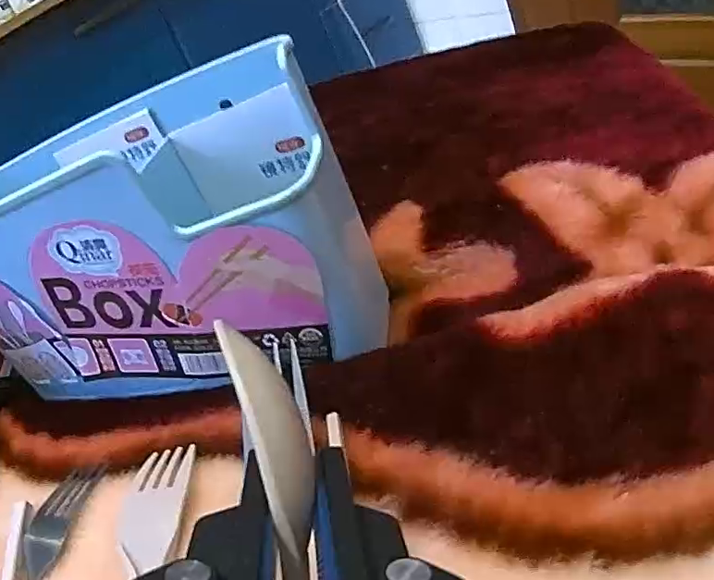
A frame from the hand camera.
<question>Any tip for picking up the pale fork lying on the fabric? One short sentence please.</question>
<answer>Grip it by the handle and keep the jaws off the tines.</answer>
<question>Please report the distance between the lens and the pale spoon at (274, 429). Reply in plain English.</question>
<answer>The depth of the pale spoon at (274, 429) is 10.5 cm.</answer>
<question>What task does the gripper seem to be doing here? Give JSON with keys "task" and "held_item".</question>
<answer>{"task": "putting utensils into a holder", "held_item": "pale spoon"}</answer>
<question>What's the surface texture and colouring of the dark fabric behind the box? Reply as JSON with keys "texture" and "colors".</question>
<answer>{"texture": "fuzzy, plush pile", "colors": ["dark maroon", "orange"]}</answer>
